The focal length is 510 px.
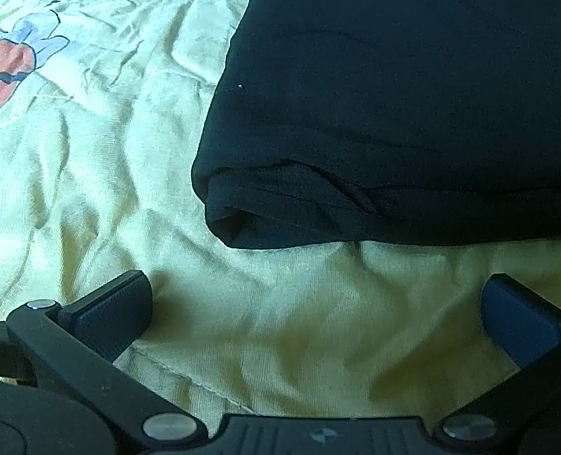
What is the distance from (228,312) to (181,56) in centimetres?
15.8

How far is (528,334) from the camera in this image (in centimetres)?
10.7

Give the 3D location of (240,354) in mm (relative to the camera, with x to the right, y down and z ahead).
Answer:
(-11, 34, 133)

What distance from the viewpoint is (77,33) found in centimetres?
27.5

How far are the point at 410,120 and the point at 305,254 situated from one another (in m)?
0.061

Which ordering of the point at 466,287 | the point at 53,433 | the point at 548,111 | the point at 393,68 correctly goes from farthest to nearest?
the point at 393,68
the point at 548,111
the point at 466,287
the point at 53,433

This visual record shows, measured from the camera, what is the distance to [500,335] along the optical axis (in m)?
0.122

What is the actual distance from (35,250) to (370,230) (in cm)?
10.9

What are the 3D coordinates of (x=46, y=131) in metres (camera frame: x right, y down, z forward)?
(-0.104, -0.039, 0.206)

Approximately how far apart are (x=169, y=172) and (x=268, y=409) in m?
0.099

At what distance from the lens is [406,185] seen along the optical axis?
0.151 meters

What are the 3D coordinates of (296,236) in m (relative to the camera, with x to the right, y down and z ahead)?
(0.005, 0.003, 0.154)

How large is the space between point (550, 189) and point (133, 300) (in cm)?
13.1

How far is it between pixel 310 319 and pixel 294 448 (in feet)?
0.257

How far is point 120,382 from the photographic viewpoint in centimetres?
7.4

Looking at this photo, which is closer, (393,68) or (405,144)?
(405,144)

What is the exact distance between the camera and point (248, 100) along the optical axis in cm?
18.3

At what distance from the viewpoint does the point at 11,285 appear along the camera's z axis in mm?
147

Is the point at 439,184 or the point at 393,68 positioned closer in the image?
the point at 439,184

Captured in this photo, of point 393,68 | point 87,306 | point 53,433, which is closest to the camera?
point 53,433

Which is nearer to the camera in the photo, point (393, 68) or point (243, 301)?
point (243, 301)

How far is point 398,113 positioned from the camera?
172 mm

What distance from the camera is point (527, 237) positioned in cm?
15.1
